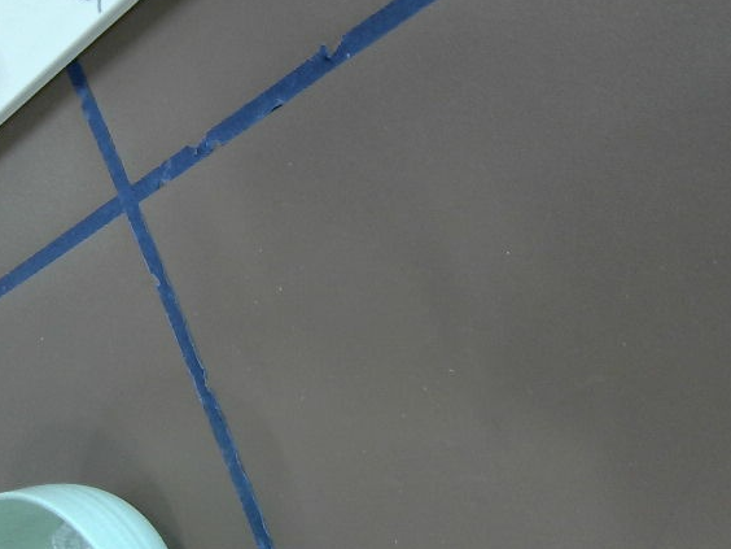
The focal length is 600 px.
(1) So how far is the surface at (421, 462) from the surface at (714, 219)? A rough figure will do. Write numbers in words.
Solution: fourteen centimetres
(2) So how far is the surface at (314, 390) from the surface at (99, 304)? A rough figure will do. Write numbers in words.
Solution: fourteen centimetres
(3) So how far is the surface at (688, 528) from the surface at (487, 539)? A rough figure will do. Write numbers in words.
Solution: seven centimetres
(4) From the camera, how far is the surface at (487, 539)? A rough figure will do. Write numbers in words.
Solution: twenty-four centimetres
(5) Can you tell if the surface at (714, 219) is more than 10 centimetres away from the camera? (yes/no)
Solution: yes
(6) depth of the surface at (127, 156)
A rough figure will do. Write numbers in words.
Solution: thirty centimetres
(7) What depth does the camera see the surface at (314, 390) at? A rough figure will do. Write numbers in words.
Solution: twenty-seven centimetres
